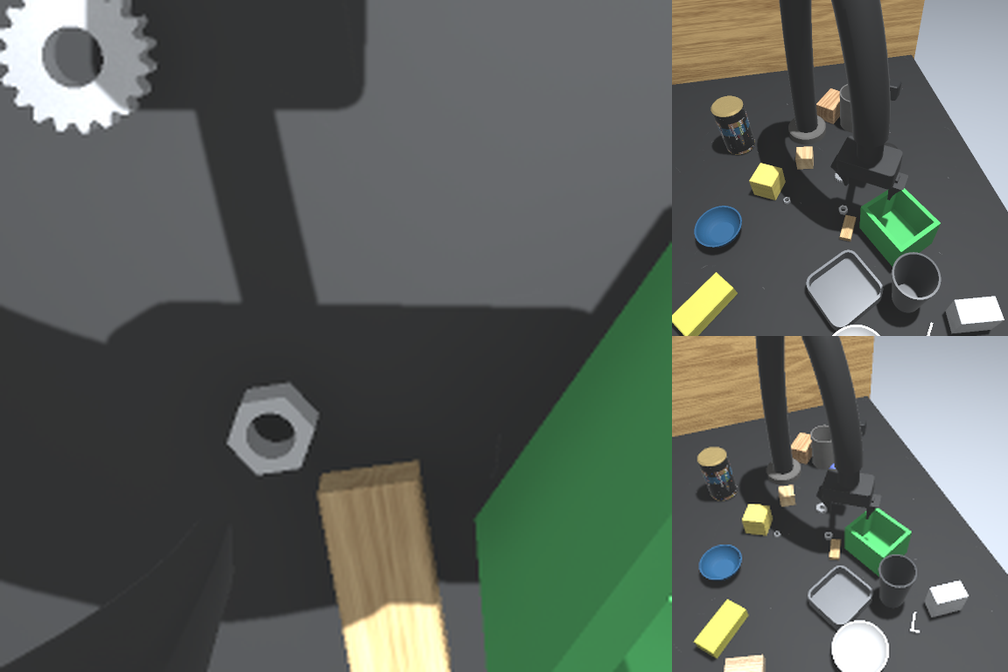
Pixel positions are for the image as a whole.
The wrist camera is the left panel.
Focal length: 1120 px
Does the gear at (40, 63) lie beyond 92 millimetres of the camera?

Yes

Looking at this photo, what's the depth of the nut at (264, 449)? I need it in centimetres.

24.2 centimetres

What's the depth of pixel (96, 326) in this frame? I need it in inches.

9.5 inches

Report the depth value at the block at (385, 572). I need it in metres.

0.241 metres

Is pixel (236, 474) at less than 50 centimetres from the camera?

Yes

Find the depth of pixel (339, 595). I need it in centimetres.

24.4 centimetres

